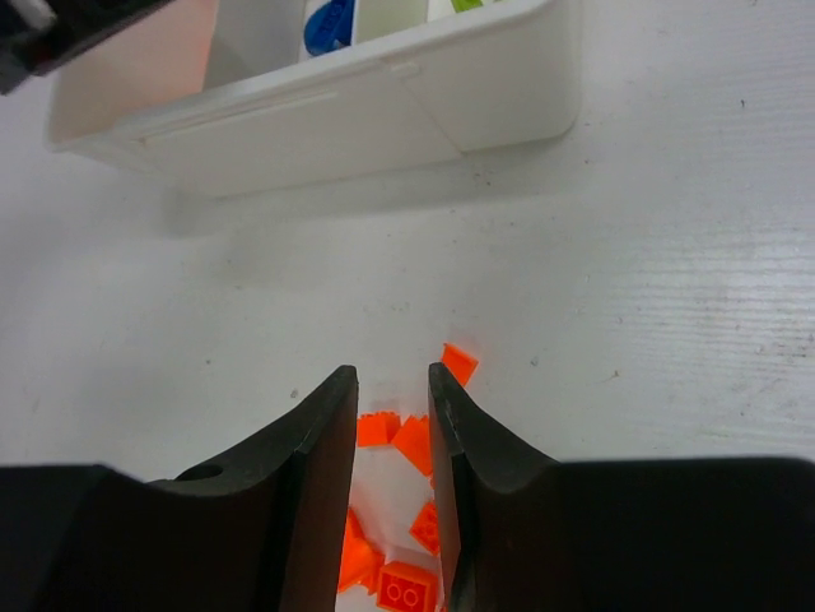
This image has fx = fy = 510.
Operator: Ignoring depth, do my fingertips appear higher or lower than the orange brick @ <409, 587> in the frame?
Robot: higher
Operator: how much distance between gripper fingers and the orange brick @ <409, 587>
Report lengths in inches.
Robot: 4.5
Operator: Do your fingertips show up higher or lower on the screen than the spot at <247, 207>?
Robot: lower
